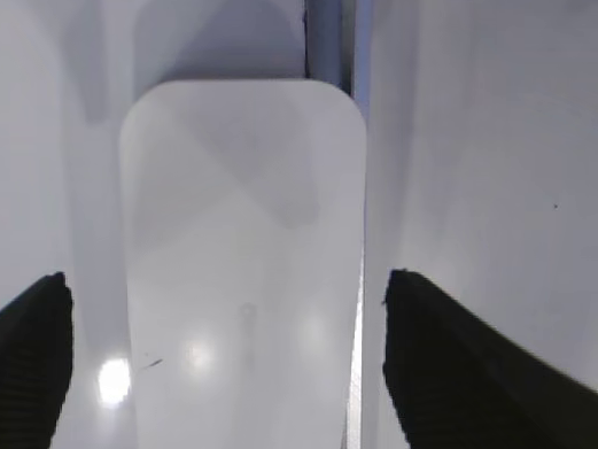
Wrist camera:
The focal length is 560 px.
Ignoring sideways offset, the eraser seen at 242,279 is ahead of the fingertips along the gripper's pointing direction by 0.026 m.
